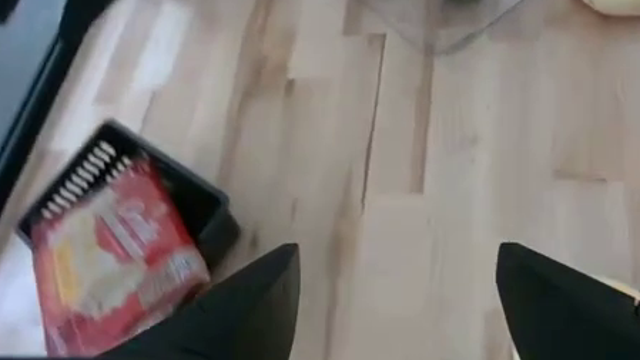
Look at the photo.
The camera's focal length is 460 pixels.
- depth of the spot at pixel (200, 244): 12.4 inches
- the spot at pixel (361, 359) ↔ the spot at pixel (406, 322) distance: 1.5 inches
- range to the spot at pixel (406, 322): 11.7 inches
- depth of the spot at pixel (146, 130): 17.7 inches
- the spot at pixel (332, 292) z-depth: 12.7 inches
